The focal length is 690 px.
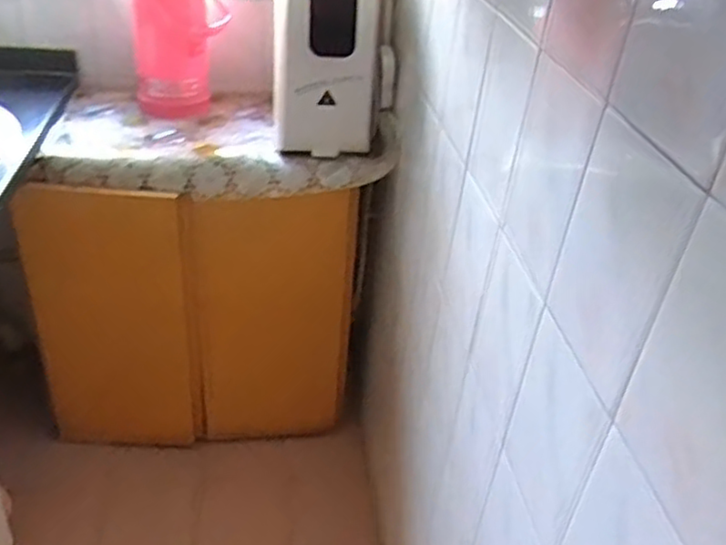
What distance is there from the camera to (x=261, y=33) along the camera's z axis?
148.0cm

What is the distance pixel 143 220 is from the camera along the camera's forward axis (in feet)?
4.28

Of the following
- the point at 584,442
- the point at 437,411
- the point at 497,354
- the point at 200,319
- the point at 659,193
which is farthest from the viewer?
the point at 200,319

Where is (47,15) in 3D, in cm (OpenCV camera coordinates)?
(-66.0, -53.7, 144.0)

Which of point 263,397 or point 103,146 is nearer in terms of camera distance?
point 103,146

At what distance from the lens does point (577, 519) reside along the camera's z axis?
58.8cm

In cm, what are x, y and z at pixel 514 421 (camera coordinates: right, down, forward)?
(16.1, 15.8, 73.0)

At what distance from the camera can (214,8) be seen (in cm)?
138.3

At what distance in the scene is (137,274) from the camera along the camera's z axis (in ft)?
4.52

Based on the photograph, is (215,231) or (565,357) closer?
(565,357)

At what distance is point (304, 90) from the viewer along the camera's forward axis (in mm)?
1220

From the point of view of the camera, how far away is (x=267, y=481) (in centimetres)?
147.5

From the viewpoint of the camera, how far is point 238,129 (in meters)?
1.45

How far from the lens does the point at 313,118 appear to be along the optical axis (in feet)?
4.16

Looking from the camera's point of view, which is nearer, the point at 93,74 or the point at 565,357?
the point at 565,357

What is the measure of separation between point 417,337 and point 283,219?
1.259 ft

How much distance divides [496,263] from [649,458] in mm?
323

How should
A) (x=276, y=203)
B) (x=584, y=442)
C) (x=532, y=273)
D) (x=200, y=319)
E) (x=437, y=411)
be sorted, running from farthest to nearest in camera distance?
(x=200, y=319) > (x=276, y=203) > (x=437, y=411) > (x=532, y=273) > (x=584, y=442)

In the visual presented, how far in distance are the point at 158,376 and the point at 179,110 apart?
0.58 metres

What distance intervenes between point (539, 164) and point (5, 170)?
0.90 m

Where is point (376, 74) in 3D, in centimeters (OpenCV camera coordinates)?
(2.5, -35.9, 124.4)

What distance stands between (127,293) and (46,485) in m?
0.45

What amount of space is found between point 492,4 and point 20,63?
1.13 m
